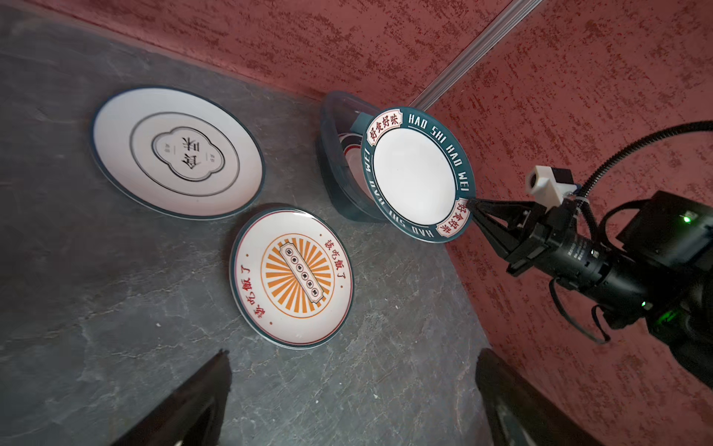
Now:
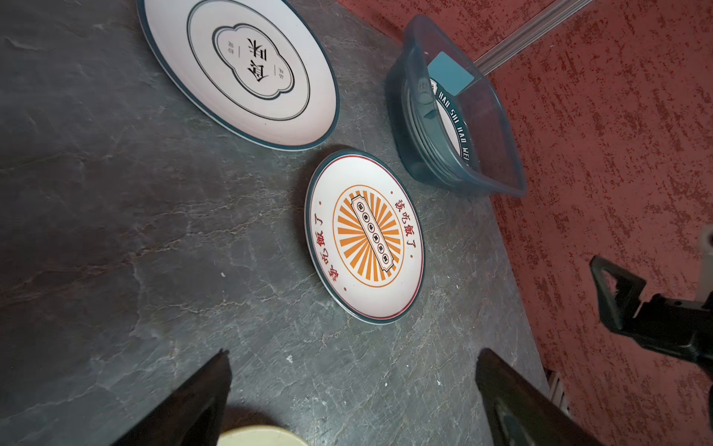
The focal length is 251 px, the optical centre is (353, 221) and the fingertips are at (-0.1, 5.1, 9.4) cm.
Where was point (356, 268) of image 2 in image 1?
[284, 304]
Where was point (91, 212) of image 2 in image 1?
[49, 292]
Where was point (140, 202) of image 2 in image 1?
[89, 278]
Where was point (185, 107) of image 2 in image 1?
[128, 201]
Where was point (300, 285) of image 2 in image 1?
[230, 325]
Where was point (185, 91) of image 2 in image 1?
[125, 191]
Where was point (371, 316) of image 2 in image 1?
[296, 343]
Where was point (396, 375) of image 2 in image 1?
[328, 393]
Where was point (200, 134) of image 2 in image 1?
[140, 219]
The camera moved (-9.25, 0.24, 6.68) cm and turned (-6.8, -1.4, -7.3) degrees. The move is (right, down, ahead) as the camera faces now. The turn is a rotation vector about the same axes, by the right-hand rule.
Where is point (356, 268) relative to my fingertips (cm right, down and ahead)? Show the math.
In image 1: (284, 304)
Lens distortion: small
Corrected for the turn = (284, 304) rotated by (6.8, 1.4, 7.3) degrees = (285, 263)
Disparity in x = 285 - 356 = -71 px
Pixels from centre = 285 - 353 = -68 px
Depth = (focal length * move right - pixels from centre * move ahead) / disparity = (251 * (-9.25) - (-68) * 6.68) / (-71) = (-2321.75 - (-454.24)) / (-71) = -1867.51 / (-71) = 26.3 cm
Right of the camera: about 0.3 cm
Down from the camera: about 4.6 cm
From the fingertips = (right, down, depth) - fingertips = (0.3, 4.6, 26.3) - (-0.1, 5.1, 9.4) = (0.4, -0.5, 16.9) cm
Would closing now pinch that exact spot? no
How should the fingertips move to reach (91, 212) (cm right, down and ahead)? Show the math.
In image 1: (49, 292)
Lens distortion: small
Corrected for the turn = (49, 292) rotated by (6.8, 1.4, 7.3) degrees = (64, 223)
Disparity in x = 64 - 91 = -27 px
Pixels from centre = 64 - 353 = -289 px
Depth = (focal length * move right - pixels from centre * move ahead) / disparity = (251 * (-9.25) - (-289) * 6.68) / (-27) = (-2321.75 - (-1930.52)) / (-27) = -391.23 / (-27) = 14.5 cm
Right of the camera = (x - centre x) * depth / focal length = (91 - 353) * 14.5 / 251 = -15.1 cm
Down from the camera = (y - centre y) * depth / focal length = (212 - 221) * 14.5 / 251 = -0.5 cm
From the fingertips = (right, down, depth) - fingertips = (-15.1, -0.5, 14.5) - (-0.1, 5.1, 9.4) = (-15.0, -5.6, 5.1) cm
Would closing now pinch that exact spot? no
